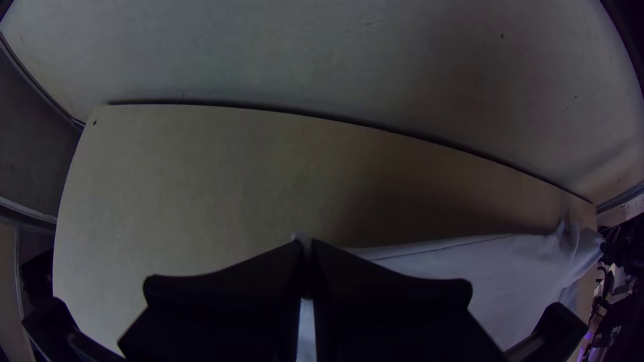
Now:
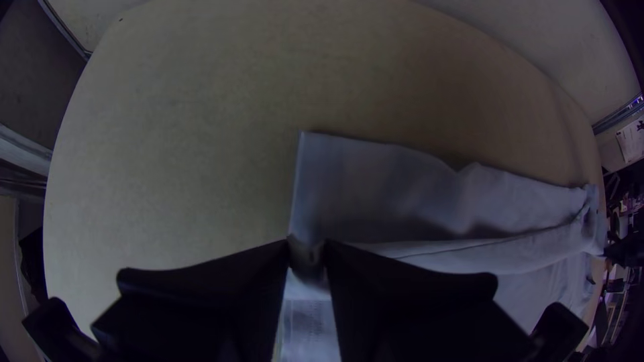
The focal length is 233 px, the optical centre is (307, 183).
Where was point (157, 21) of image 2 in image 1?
[126, 154]
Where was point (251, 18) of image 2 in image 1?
[218, 193]
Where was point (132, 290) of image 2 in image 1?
on the gripper
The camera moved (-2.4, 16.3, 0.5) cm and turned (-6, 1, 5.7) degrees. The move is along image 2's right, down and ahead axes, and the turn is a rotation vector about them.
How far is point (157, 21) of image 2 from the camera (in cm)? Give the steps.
Match in image 1: (126, 154)
Lens distortion: too large to triangulate
Depth by eye ≈ 18.2 cm
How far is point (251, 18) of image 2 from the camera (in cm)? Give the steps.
Match in image 1: (218, 193)
Lens distortion: too large to triangulate
Depth by eye ≈ 18.5 cm
